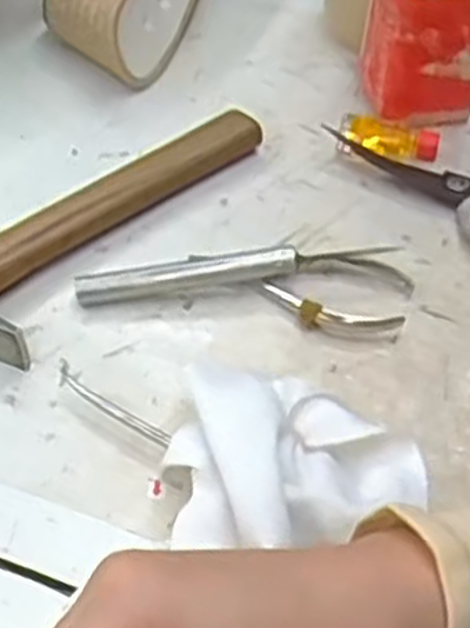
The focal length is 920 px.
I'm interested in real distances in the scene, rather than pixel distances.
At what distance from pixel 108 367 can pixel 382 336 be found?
0.12 metres

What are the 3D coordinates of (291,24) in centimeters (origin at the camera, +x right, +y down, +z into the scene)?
(3.4, -17.3, 58.7)

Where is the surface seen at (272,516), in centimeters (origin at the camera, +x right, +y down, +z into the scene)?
(1.3, 7.1, 31.6)

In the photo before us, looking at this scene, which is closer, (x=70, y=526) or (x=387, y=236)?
(x=70, y=526)

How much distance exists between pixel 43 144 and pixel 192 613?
1.148 feet

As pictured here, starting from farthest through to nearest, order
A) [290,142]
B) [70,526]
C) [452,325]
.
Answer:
[290,142]
[452,325]
[70,526]

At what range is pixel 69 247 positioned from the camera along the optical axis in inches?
17.34

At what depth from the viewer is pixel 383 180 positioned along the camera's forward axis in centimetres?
48.9

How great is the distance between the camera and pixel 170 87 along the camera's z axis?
21.19 inches

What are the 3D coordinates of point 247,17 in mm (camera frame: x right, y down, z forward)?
(8, -180, 597)

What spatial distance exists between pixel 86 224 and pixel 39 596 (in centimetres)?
18.7

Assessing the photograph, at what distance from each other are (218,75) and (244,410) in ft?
0.87

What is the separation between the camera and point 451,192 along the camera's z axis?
1.554ft

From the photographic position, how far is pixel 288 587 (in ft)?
0.73

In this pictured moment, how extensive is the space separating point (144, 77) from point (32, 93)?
0.209 feet

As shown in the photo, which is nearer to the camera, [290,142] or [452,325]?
[452,325]

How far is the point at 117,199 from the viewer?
0.45 meters

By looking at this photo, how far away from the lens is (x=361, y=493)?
0.33 m

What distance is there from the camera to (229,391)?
1.162 feet

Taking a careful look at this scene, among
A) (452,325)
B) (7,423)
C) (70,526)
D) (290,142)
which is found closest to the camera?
(70,526)

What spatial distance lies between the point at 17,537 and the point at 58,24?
0.32 meters

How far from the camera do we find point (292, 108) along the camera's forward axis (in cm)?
52.9
